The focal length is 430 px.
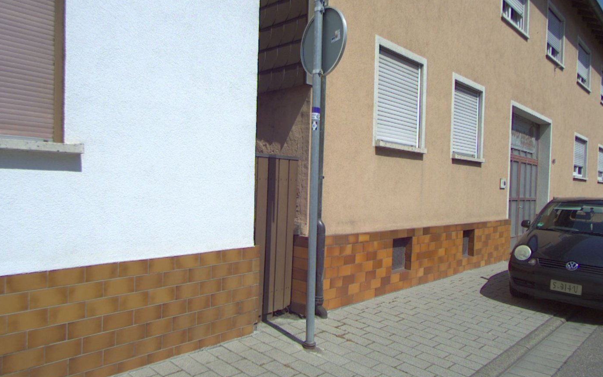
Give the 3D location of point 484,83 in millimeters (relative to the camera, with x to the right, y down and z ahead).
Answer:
(3444, -1904, 8437)

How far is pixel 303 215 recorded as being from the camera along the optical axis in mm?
4888

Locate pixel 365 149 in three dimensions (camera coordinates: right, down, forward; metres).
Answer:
(0.81, -0.49, 5.62)

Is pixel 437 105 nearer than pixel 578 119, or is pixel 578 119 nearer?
pixel 437 105

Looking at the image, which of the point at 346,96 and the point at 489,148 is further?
the point at 489,148

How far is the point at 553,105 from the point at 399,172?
810 centimetres

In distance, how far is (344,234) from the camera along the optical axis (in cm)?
518

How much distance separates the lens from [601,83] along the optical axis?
16.8 metres

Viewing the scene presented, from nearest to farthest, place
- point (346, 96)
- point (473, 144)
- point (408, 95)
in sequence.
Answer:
point (346, 96) < point (408, 95) < point (473, 144)

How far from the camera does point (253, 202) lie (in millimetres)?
4187

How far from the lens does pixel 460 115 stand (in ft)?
26.2

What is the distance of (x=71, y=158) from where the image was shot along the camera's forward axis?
2.88 meters

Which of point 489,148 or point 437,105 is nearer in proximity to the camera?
point 437,105

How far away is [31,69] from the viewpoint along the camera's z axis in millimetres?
2737

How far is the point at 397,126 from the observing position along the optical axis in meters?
6.28

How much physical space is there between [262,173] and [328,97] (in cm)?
127

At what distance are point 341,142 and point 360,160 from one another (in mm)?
428

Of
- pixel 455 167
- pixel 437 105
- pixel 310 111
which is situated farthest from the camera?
pixel 455 167

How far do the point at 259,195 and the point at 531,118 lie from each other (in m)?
9.76

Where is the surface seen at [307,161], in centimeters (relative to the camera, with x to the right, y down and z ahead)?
(6, -29, 486)

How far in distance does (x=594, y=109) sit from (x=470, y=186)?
11.2 metres

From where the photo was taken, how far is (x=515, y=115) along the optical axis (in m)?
10.7

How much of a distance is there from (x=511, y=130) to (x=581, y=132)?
6.16m
